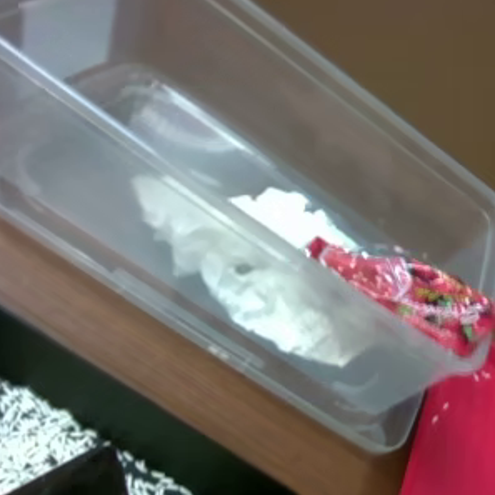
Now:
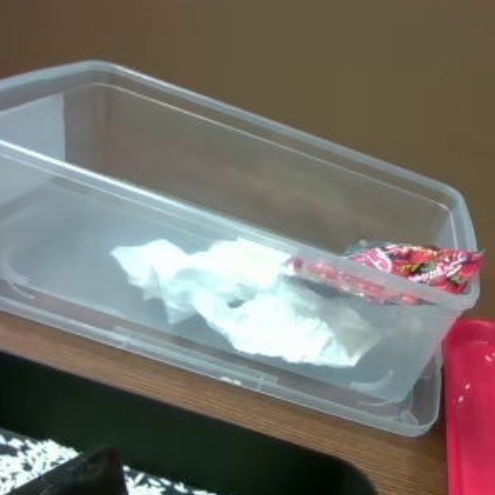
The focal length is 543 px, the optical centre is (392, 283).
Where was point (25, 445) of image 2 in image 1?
[1, 389]
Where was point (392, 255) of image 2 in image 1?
[414, 271]
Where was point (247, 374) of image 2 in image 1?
[235, 352]
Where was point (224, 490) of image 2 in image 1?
[181, 477]
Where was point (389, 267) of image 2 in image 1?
[407, 284]
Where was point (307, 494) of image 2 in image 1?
out of view
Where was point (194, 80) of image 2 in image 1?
out of view
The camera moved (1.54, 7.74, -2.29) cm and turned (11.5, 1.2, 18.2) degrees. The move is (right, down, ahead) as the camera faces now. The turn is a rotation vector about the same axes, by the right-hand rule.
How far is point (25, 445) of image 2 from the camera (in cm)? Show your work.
Same point in image 1: (1, 389)
Lens distortion: too large to triangulate
Depth by eye: about 25.1 cm
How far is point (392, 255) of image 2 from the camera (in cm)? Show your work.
Same point in image 1: (414, 271)
Lens distortion: small
Without the rotation = (414, 271) rotated by (-11.5, -1.2, -18.2) degrees = (415, 375)
Shift in y = 375 - 255 = 120 px
Pixels from centre = 375 - 283 = 92 px
Depth = (focal length * move down - pixels from centre * move ahead) / shift = (543 * 7.74 - 92 * (-2.29)) / 120 = (4202.82 - (-210.68)) / 120 = 4413.5 / 120 = 36.8 cm
